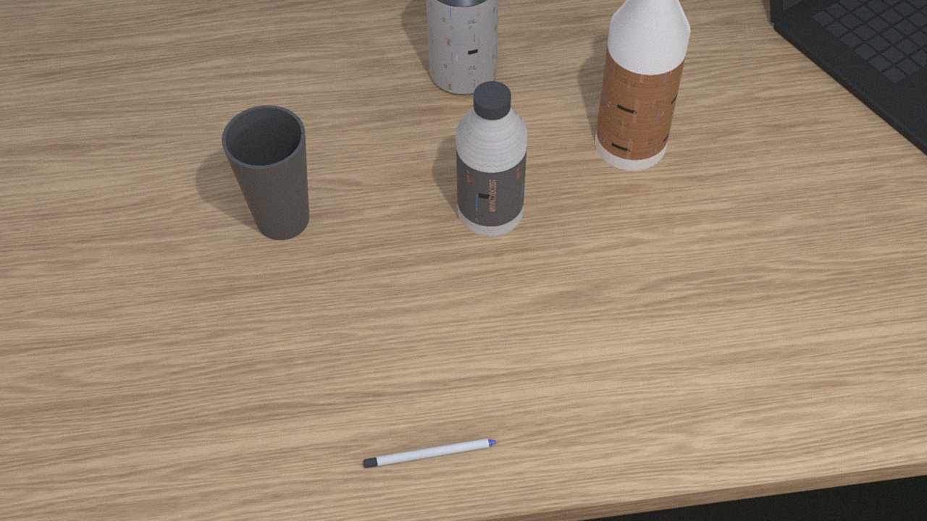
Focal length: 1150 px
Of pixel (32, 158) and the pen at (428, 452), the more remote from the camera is pixel (32, 158).
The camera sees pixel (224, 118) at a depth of 43.2 inches.
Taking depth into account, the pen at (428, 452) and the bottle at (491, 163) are 9.3 inches apart.
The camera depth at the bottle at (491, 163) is 36.7 inches.
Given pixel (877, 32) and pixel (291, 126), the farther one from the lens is pixel (877, 32).
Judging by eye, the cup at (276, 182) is 36.9 inches from the camera.
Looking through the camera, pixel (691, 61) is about 44.6 inches away.
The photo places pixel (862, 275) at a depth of 38.9 inches.
